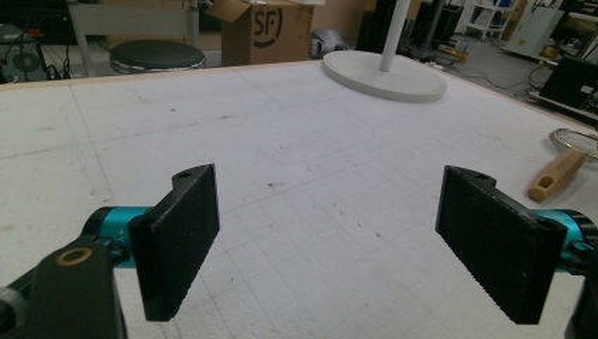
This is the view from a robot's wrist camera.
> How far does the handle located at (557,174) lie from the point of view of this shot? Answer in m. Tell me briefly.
Looking through the camera, the handle located at (557,174) is about 0.30m away.
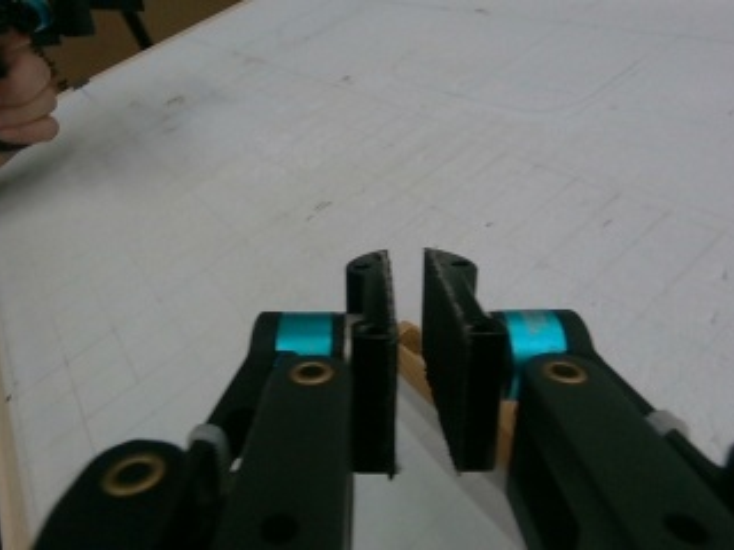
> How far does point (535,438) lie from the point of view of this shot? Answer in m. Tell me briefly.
Looking through the camera, point (535,438) is about 0.07m away.
